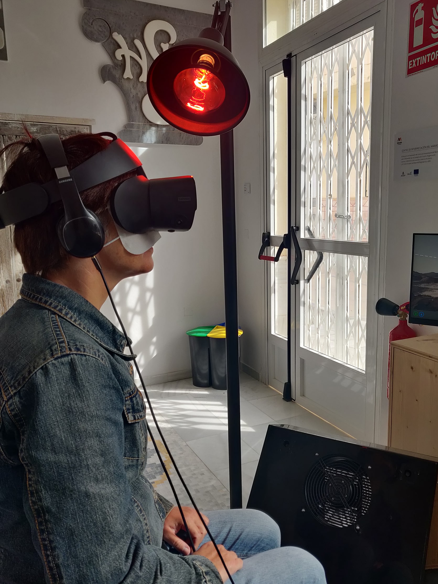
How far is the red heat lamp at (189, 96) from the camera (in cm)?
126.8
